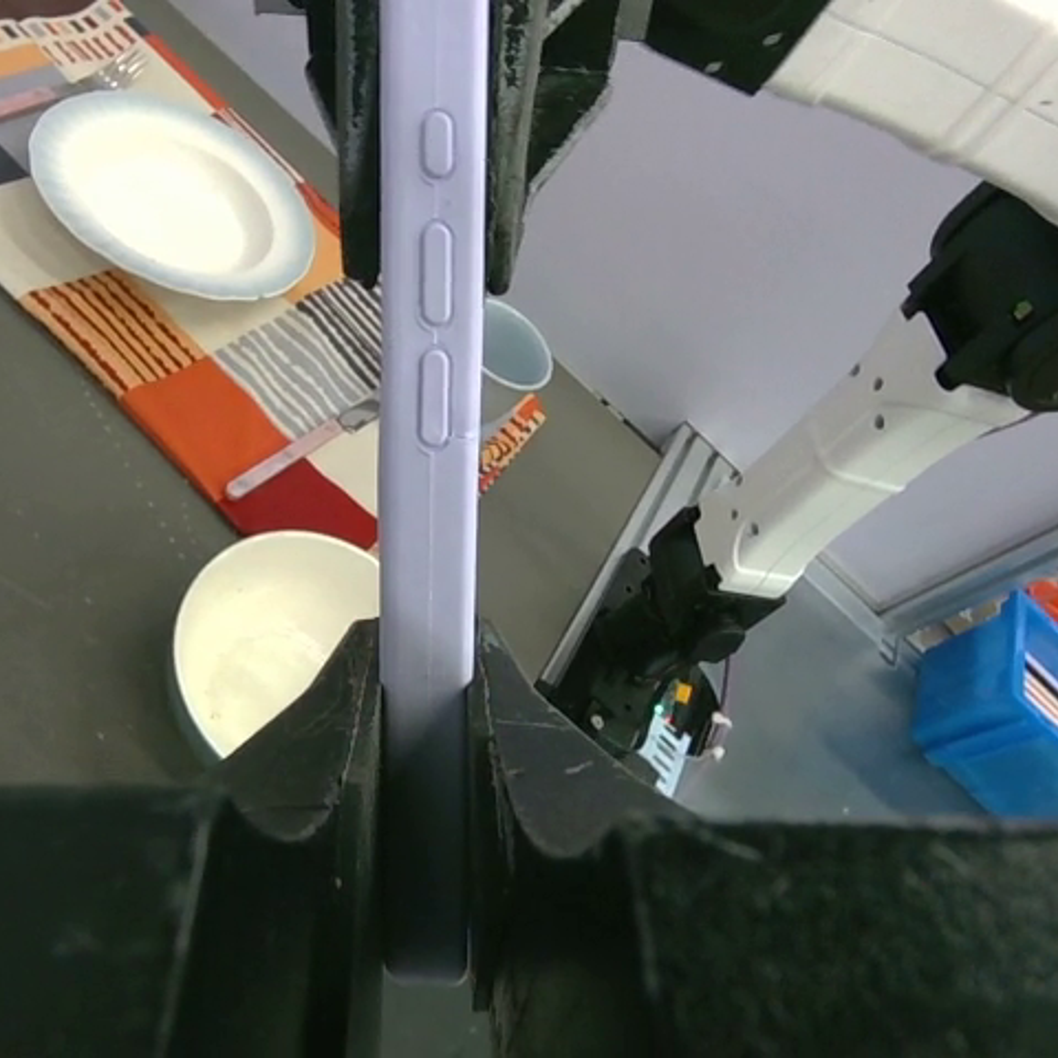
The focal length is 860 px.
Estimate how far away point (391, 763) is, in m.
0.109
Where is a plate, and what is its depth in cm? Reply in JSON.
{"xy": [148, 177], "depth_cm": 65.6}
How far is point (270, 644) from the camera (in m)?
0.512
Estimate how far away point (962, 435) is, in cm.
42.2
